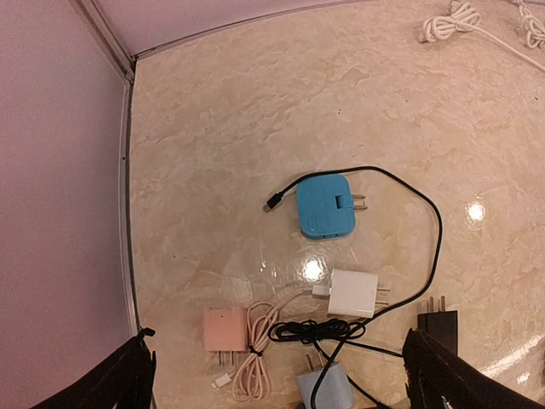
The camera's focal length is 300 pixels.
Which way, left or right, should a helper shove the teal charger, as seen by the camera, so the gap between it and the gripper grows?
Right.
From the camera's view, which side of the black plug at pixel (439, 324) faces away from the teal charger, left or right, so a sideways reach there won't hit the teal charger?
Right.
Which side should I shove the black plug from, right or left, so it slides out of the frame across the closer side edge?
Left.
